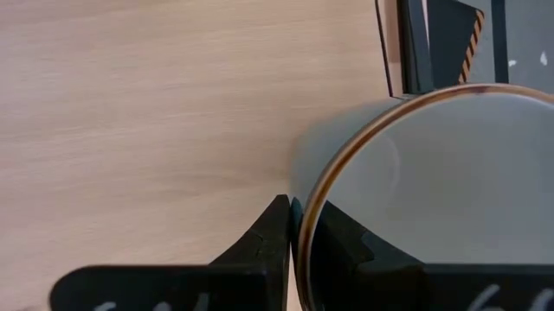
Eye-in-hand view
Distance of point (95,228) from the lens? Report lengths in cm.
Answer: The camera is 17.8 cm from point (95,228).
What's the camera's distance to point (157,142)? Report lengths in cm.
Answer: It's roughly 18.2 cm from the lens.
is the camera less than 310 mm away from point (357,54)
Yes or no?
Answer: yes
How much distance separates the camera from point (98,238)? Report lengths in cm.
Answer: Close to 17.8 cm.
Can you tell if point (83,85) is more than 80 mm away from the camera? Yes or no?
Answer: yes
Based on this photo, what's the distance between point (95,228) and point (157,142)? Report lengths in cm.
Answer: Somewhere around 6.7 cm.
